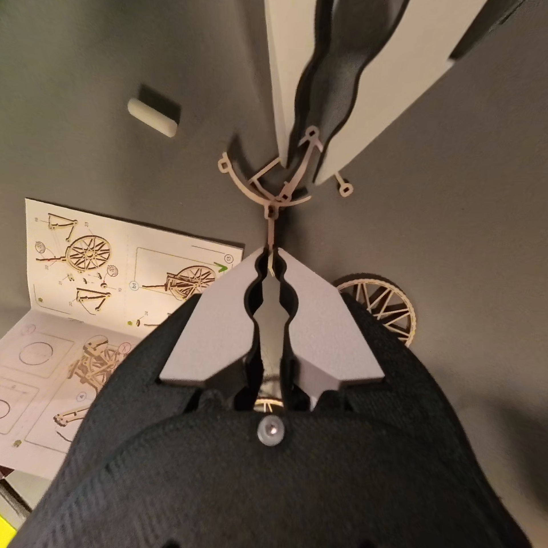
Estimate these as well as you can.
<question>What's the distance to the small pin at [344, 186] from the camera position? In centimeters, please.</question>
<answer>13.5 cm.</answer>
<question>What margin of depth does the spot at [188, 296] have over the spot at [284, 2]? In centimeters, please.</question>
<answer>9.3 cm.</answer>
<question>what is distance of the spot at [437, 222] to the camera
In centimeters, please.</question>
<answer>13.8 cm.</answer>
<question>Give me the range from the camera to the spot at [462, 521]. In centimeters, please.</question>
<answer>3.9 cm.</answer>
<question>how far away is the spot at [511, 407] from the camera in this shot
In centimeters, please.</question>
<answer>15.7 cm.</answer>
